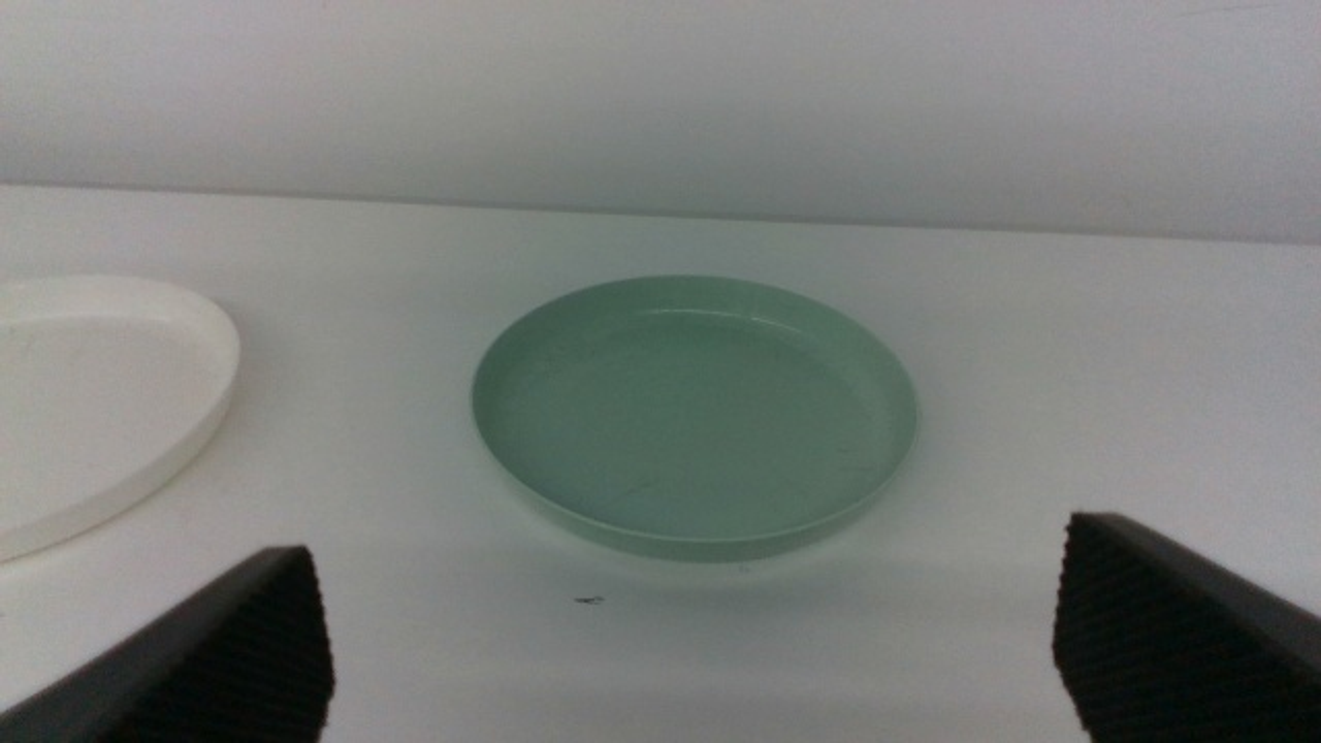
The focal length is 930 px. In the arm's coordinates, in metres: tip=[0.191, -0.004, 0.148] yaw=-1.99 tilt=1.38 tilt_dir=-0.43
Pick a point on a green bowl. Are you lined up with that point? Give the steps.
Green bowl: at (694, 409)
Spot straight below the gripper: below the image
Error right in the image ≈ 0.018 m
Error up in the image ≈ 0.263 m
Image right, in the arm's axes = (cos(yaw), sin(yaw)) = (cos(-1.99), sin(-1.99)) = (-0.407, -0.913)
Image up, in the arm's axes = (-sin(yaw), cos(yaw)) = (0.913, -0.407)
Move = error right × image right + error up × image up = 0.018 × (-0.407, -0.913) + 0.263 × (0.913, -0.407) = (0.233, -0.123) m
New position = tip + move = (0.191, -0.004) + (0.233, -0.123) = (0.424, -0.127) m
Length of the move = √(0.233² + (-0.123)²) = 0.263 m
Lined up (within 0.02 m)? 0.263 ≥ 0.02, so no
